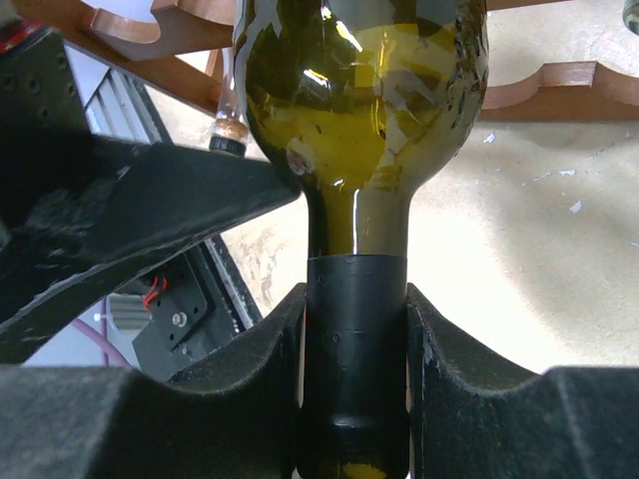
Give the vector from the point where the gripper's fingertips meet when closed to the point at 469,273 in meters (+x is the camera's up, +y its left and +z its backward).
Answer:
(-0.004, -0.083, -0.120)

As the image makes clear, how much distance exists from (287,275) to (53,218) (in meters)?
0.233

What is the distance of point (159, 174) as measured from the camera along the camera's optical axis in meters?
0.154

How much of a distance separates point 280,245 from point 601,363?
0.248 meters

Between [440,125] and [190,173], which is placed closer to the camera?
[440,125]

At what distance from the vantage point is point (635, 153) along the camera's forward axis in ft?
0.731

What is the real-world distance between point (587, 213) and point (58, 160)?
25.2 cm

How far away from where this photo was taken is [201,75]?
0.364 m

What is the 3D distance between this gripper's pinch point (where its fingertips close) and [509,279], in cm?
14.6

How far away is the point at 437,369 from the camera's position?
0.246 ft

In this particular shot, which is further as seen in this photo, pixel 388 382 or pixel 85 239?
pixel 85 239

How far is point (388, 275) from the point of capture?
11.0 centimetres

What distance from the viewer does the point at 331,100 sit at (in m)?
0.107

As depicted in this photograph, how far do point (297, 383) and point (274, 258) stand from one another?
10.58 inches

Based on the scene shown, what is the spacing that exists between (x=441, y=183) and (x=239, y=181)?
176mm

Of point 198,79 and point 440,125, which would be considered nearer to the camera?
point 440,125

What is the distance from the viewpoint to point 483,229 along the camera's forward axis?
26.8 cm

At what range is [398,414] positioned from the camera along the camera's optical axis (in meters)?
0.103

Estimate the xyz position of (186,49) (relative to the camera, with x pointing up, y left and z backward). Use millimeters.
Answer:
(121, 84, -286)

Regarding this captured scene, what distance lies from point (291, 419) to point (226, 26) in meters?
0.225

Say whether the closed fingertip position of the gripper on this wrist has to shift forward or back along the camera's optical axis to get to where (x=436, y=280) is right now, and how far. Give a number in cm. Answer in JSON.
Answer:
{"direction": "forward", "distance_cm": 13.3}

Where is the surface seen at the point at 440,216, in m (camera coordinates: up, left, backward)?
(0.016, -0.082, -0.287)

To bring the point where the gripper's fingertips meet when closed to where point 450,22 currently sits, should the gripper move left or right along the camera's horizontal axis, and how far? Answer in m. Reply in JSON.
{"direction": "right", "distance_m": 0.020}

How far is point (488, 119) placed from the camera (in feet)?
0.899

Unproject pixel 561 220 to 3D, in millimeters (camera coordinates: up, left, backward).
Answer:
(11, -141, -240)

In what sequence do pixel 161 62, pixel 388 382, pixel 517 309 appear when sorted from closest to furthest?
pixel 388 382, pixel 517 309, pixel 161 62

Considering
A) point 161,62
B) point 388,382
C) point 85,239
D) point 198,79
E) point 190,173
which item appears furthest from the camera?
point 198,79
